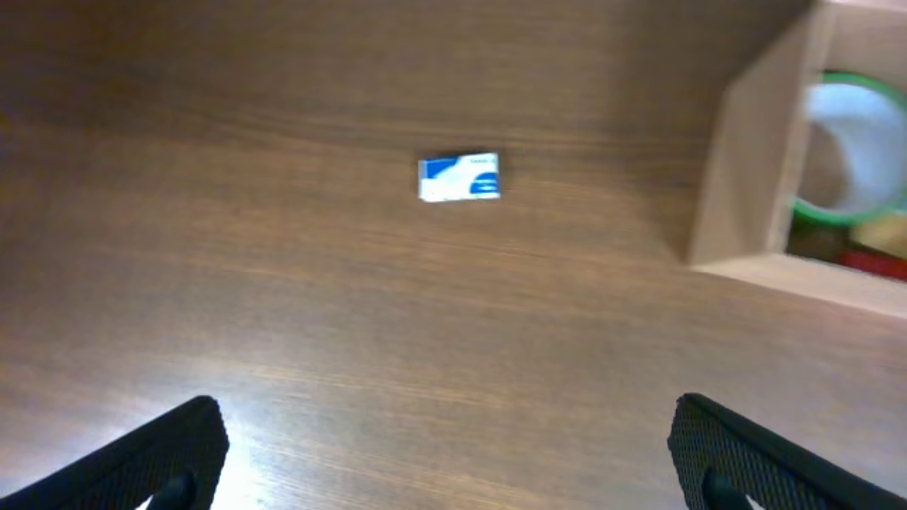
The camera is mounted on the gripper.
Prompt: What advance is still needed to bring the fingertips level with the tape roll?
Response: 22.5 cm from the fingertips.

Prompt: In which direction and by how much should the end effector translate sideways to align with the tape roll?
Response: I'd say 26.5 cm to the right.

